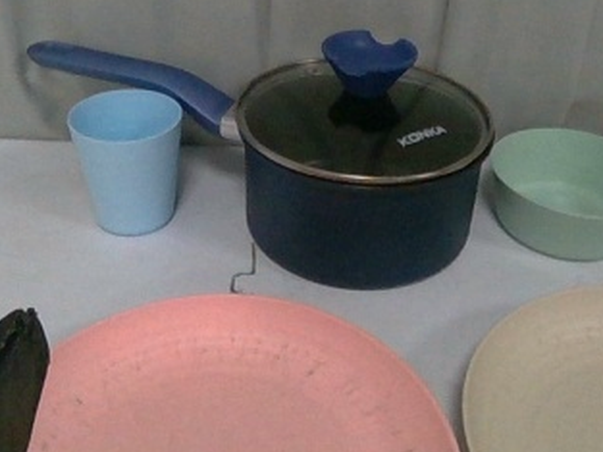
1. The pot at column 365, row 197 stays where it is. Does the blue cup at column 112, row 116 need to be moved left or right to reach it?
right
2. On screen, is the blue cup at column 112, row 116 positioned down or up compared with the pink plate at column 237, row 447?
up
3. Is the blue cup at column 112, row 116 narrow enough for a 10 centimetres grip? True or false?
true
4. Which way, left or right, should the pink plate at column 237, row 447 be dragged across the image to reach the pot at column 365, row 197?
right
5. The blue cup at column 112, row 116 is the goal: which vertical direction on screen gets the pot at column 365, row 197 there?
up
